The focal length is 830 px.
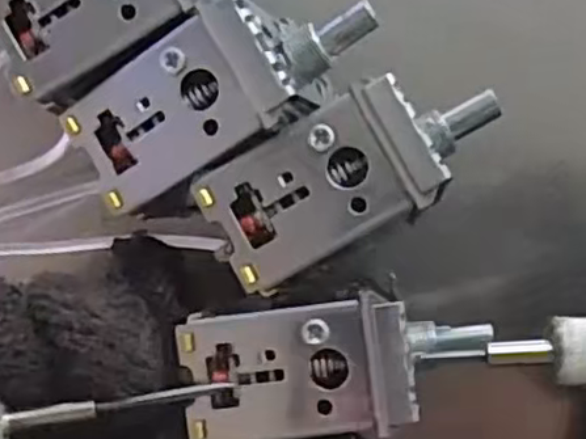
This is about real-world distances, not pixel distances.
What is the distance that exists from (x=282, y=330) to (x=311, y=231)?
1.7 cm

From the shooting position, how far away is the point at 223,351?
13.8cm

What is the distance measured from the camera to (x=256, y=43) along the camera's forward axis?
0.433 ft

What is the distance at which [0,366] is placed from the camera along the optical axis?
126 millimetres

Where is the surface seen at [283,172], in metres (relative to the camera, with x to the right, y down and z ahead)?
(-0.001, -0.008, 0.138)

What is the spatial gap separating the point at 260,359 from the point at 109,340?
0.025m

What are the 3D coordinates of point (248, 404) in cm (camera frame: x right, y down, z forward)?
(-0.7, 3.1, 13.8)

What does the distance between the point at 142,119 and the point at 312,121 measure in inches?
1.13

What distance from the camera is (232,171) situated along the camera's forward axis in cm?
13.8

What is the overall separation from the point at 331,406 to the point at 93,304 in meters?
0.042

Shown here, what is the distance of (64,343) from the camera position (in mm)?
126

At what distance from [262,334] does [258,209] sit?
2.1 centimetres

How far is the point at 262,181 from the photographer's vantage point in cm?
13.8

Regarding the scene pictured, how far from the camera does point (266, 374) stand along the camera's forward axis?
0.454 feet

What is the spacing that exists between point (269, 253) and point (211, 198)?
0.013 m

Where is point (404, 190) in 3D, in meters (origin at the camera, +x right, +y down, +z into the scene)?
(0.018, -0.005, 0.134)

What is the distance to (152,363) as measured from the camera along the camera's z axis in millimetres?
136

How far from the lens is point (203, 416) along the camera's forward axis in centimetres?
13.8
